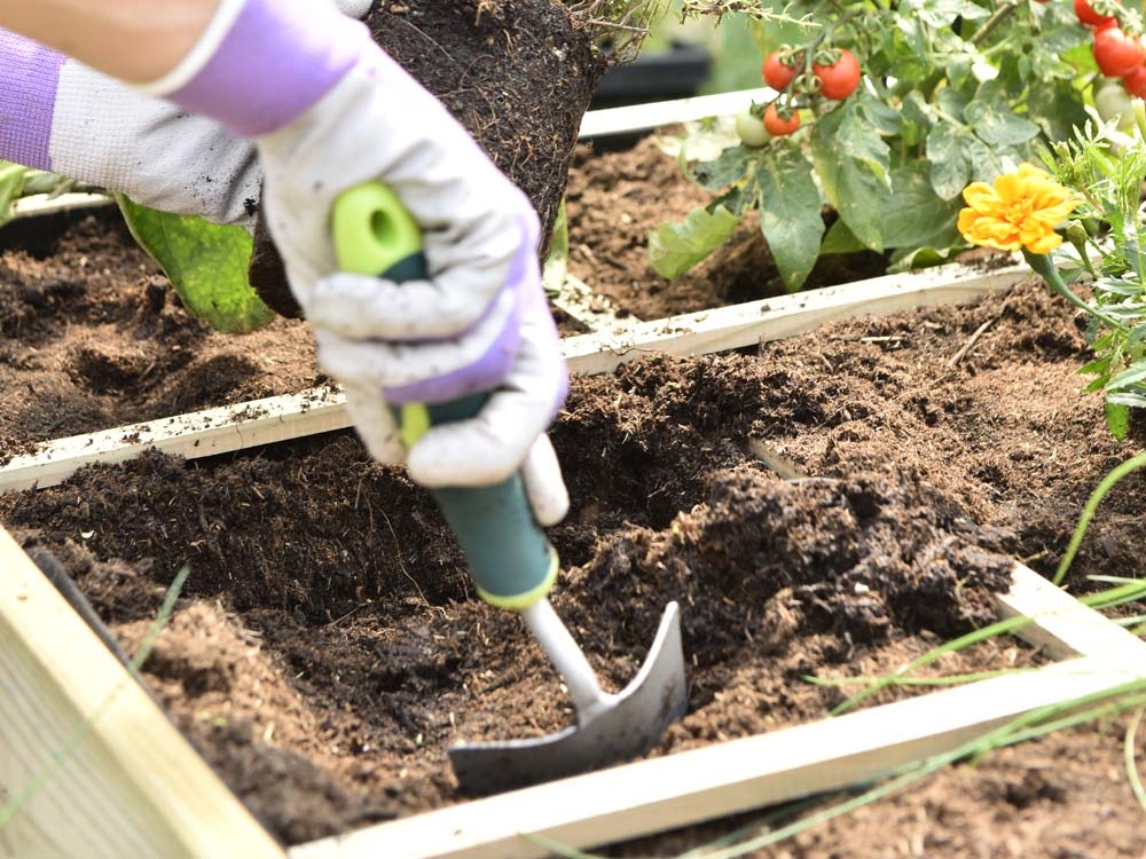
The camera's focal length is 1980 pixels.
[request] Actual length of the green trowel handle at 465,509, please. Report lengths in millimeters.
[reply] 134 mm
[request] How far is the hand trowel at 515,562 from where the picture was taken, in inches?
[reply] 23.8 in
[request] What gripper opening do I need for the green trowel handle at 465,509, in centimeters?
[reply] 2.7 cm
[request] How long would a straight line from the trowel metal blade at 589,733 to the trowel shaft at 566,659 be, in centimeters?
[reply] 2.5 cm
